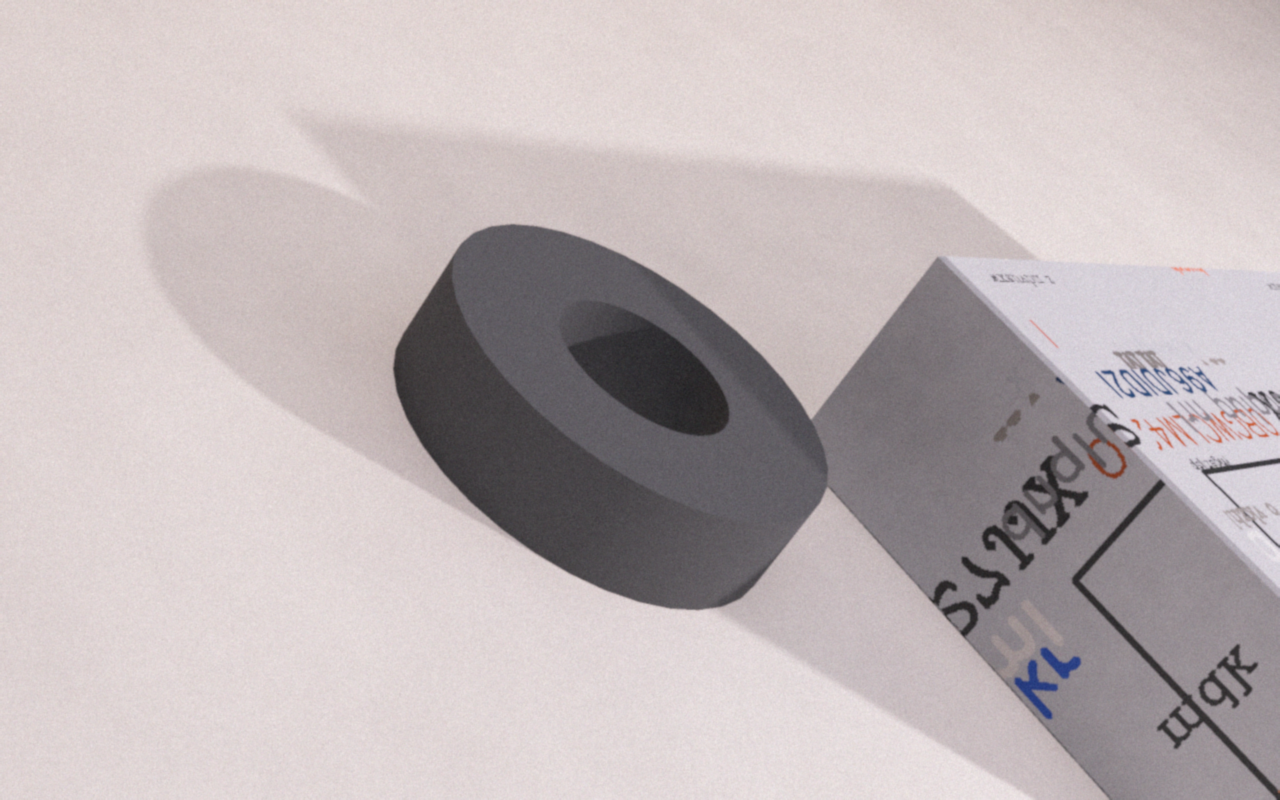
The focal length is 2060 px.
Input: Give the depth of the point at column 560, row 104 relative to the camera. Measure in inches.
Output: 17.7 in
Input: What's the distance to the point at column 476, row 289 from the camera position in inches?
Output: 12.5 in
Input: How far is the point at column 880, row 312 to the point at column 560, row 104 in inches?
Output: 3.3 in
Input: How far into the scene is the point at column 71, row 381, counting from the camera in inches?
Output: 10.8 in
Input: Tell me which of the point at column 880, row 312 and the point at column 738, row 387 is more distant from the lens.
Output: The point at column 880, row 312
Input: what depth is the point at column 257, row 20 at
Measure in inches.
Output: 15.6 in
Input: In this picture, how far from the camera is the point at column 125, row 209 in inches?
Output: 12.4 in
